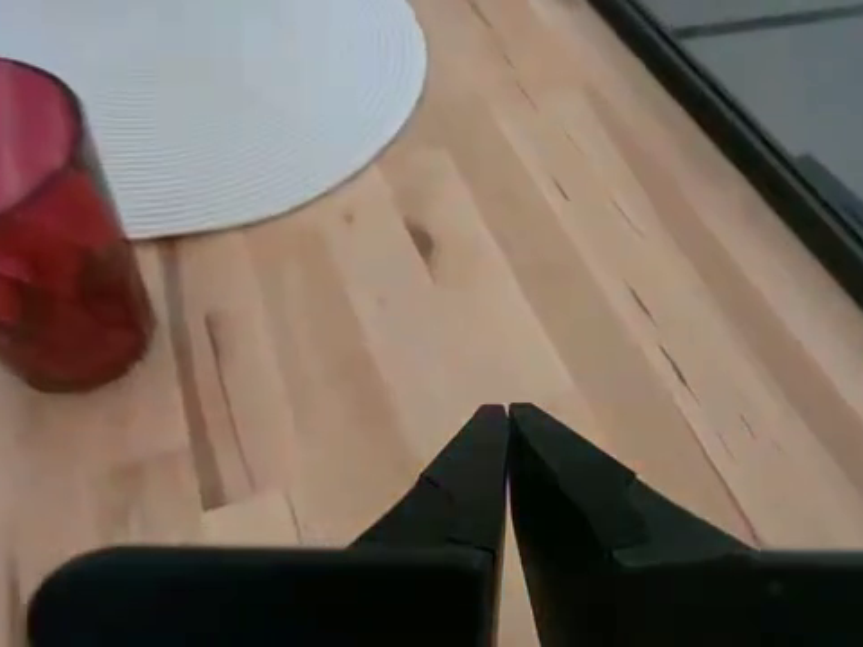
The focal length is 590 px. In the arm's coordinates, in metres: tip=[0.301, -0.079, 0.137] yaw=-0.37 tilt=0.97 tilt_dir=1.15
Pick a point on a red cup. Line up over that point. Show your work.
Red cup: at (2, 259)
Spot straight below the gripper: (447, 589)
Offset right in the picture: about -0.147 m
Offset up in the picture: about 0.073 m
Picture right, in the arm's axes = (cos(yaw), sin(yaw)) = (cos(-0.37), sin(-0.37)) = (0.932, -0.362)
Picture up, in the arm's axes = (-sin(yaw), cos(yaw)) = (0.362, 0.932)
Move = offset right * picture right + offset up * picture up = -0.147 * (0.932, -0.362) + 0.073 * (0.362, 0.932) = (-0.111, 0.121) m
Goal = tip + move = (0.301, -0.079) + (-0.111, 0.121) = (0.190, 0.042) m
Distance to move = sqrt((-0.111)^2 + 0.121^2) = 0.164 m
Lined up before moving (within 0.02 m)? 0.164 >= 0.02, so no
